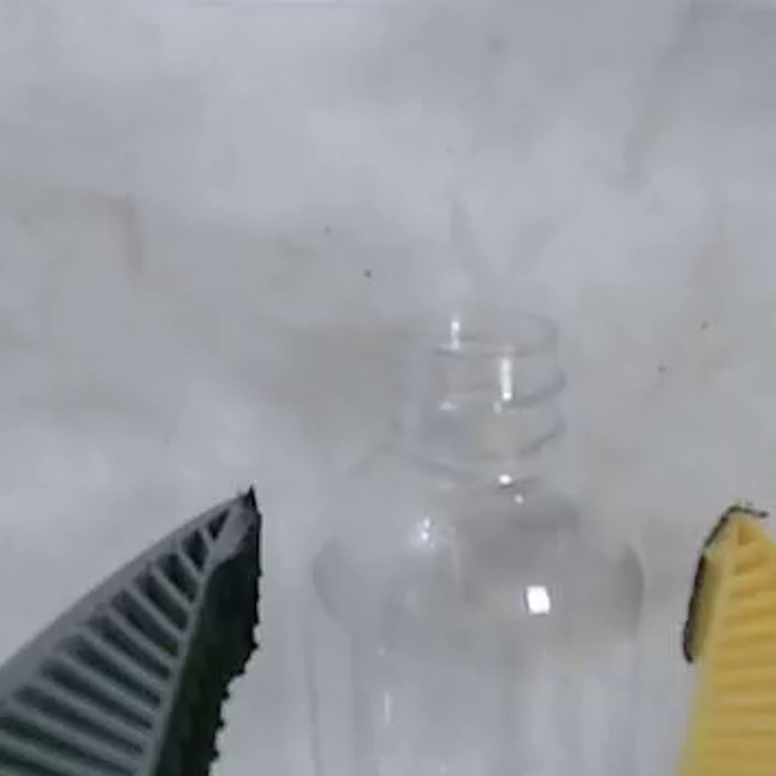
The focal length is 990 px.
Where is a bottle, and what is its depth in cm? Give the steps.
Position in the image: (474, 614)
Endpoints: (312, 603), (641, 603)
Apparent span = 641 - 312 = 329 px
Physical span ~ 4.9 cm
Depth = focal length * physical span / apparent span = 990 * 4.9 / 329 = 14.7 cm
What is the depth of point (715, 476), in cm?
14.0
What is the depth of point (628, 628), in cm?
14.8
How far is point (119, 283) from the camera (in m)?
0.130
